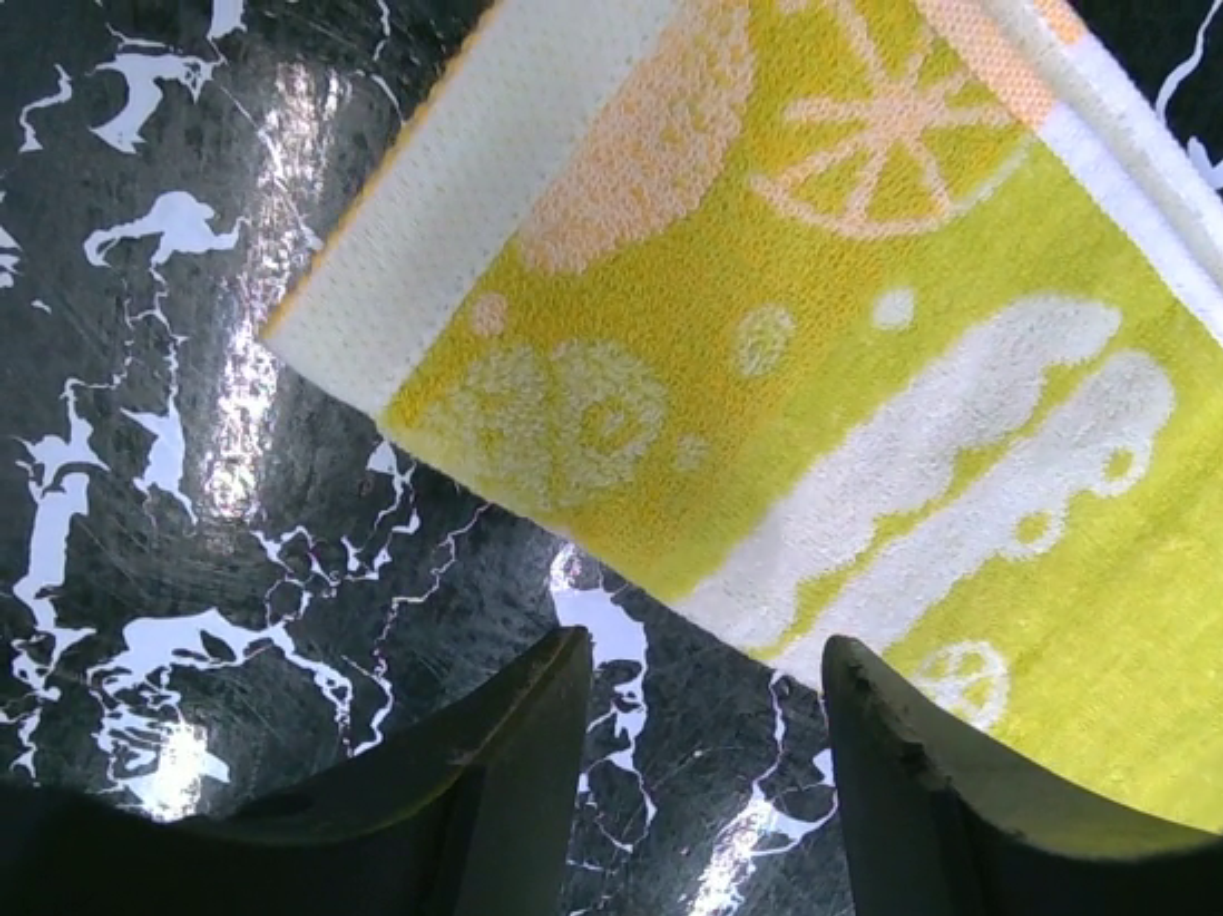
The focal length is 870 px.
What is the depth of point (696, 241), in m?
0.145
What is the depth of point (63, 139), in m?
0.127
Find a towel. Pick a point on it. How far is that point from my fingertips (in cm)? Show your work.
Where the fingertips would meet: pixel (705, 656), depth ≈ 14.9 cm
Towel: pixel (843, 313), depth ≈ 15.6 cm
Forward = object depth − fingertip depth = 15.6 − 14.9 = 0.7 cm
Right of the fingertips ≈ 2.5 cm
Down from the fingertips ≈ -6.1 cm
Distance = √(forward² + right² + down²) = √(0.7² + 2.5² + (-6.1)²) = 6.6 cm
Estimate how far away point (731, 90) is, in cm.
13.6
